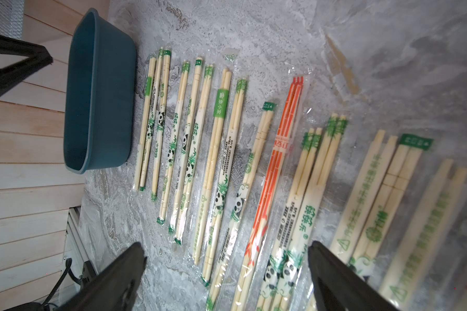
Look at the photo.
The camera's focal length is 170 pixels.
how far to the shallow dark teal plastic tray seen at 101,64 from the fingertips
Around 29.5 cm
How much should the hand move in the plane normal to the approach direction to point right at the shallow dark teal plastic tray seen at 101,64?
Left 18.6 cm, up 8.2 cm
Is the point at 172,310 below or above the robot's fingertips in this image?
Below
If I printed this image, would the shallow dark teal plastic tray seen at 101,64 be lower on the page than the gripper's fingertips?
No
